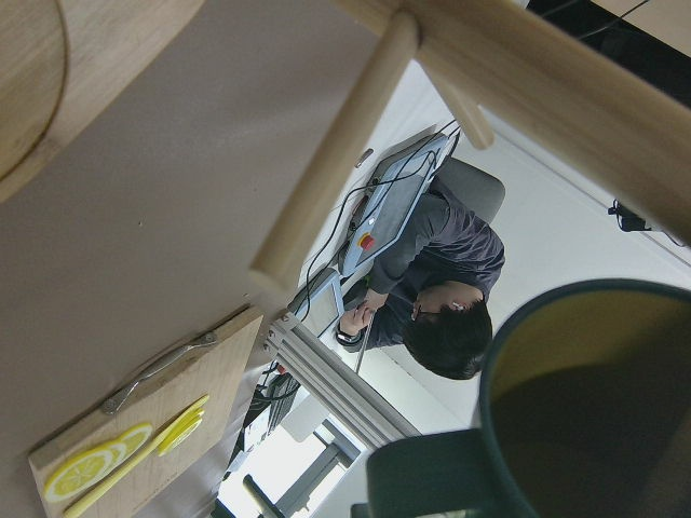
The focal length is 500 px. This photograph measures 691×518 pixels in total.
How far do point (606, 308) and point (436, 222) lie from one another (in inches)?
42.77

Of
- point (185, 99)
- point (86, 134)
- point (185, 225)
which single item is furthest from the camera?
point (185, 225)

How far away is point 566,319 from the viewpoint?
14.8cm

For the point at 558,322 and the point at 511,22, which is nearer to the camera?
the point at 511,22

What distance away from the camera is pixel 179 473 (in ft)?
2.303

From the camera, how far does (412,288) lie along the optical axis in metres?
1.507

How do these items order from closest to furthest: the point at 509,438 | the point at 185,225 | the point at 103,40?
the point at 509,438 → the point at 103,40 → the point at 185,225

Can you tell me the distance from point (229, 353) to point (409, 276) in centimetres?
102.0

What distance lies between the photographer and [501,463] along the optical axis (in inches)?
4.38

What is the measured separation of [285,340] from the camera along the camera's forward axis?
2.020 feet

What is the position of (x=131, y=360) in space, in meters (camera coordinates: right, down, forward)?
(-0.176, 0.081, 0.411)

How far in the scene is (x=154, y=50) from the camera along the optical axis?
225 millimetres

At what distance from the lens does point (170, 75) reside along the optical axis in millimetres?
244

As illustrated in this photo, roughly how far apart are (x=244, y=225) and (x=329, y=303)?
734mm

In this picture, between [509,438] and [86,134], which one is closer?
[509,438]

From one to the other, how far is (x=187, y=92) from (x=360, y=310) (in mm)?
1167

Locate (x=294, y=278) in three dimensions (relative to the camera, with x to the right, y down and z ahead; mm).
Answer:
(-13, 4, 127)

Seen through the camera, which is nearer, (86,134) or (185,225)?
(86,134)

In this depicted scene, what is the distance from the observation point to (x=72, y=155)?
0.755ft

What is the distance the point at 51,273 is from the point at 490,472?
255mm

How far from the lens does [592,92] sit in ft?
0.388

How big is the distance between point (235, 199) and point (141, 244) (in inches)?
3.17

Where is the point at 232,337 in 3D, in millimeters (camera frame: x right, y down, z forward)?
(-115, 76, 509)
